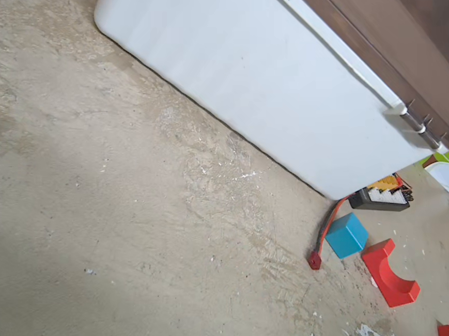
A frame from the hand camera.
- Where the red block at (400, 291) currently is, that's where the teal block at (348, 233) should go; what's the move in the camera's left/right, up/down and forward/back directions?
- Right 2.6 in; down 2.5 in; forward 1.0 in
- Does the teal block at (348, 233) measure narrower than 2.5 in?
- Yes
